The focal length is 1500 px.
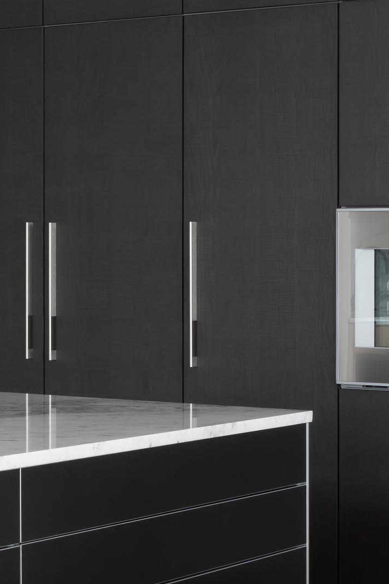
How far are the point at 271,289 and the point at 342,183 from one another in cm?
42

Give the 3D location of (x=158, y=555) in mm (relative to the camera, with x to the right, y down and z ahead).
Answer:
(-78, 565, 3232)

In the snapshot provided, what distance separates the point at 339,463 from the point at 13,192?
1.58m

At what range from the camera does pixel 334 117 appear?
4.86 m

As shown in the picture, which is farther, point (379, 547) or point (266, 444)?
point (379, 547)

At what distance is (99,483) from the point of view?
10.0 feet

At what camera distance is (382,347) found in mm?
4804

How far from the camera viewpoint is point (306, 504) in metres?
3.65

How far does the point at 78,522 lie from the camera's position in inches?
119

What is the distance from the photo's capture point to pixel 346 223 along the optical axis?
4839 millimetres

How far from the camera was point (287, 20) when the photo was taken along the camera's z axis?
4924mm

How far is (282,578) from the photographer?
11.9 ft

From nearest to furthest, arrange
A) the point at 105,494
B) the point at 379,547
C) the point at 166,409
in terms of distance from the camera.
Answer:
the point at 105,494
the point at 166,409
the point at 379,547

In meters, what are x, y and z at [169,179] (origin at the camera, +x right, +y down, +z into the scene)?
(-0.09, -0.39, 5.17)

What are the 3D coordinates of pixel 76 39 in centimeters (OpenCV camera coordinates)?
(-42, -90, 533)

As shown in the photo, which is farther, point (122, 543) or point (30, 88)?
point (30, 88)

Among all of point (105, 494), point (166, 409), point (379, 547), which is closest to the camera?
point (105, 494)

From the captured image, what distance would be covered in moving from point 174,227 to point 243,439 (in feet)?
5.89

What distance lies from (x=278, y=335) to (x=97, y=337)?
706 mm

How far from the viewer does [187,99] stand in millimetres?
5120

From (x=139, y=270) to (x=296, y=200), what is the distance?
0.65m

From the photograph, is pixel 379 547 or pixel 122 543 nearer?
pixel 122 543

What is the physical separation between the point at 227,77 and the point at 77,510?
2359mm
